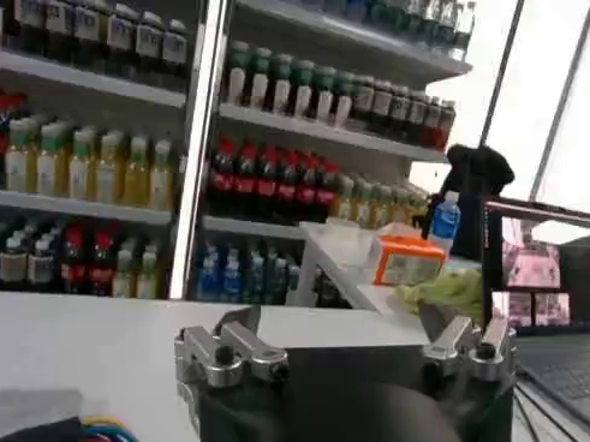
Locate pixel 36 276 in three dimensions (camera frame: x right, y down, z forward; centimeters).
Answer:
(-75.2, 16.4, 122.7)

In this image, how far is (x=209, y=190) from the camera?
130.0 centimetres

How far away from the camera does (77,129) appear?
1282 millimetres

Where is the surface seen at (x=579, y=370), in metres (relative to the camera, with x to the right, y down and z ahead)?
(0.441, 0.232, 0.567)

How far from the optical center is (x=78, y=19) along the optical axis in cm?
114.0

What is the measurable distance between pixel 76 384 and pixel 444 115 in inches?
55.85

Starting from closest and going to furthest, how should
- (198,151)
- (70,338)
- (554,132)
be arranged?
(70,338) < (198,151) < (554,132)

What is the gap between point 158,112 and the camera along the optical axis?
5.034 feet

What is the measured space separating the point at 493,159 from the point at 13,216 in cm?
160.6

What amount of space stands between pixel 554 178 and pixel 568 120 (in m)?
0.35

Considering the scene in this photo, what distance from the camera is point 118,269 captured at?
4.208ft

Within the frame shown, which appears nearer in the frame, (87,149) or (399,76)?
(87,149)

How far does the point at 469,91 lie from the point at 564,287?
1.48 metres

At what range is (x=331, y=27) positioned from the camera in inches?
50.69

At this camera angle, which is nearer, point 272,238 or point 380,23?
point 380,23

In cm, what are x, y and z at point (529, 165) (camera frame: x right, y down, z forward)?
(142.4, -34.0, 228.7)

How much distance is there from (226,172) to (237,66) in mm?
330

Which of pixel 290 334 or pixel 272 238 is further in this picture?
pixel 272 238

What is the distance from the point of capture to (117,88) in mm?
1164

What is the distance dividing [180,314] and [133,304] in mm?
63

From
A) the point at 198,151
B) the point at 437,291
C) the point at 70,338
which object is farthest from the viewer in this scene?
the point at 198,151

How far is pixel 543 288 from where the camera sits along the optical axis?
67.6 centimetres

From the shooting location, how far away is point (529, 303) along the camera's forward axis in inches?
25.94
